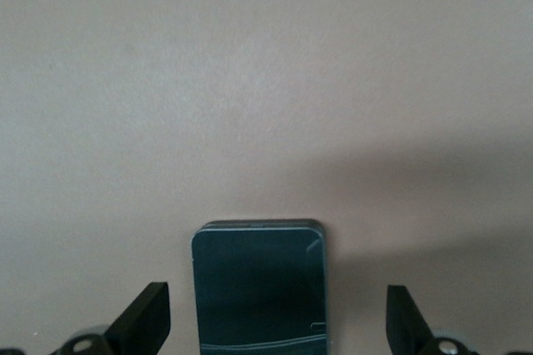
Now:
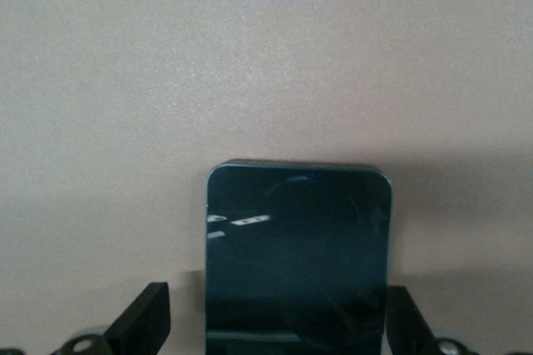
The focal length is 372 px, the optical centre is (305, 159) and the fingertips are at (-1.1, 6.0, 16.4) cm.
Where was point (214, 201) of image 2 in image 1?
[198, 254]
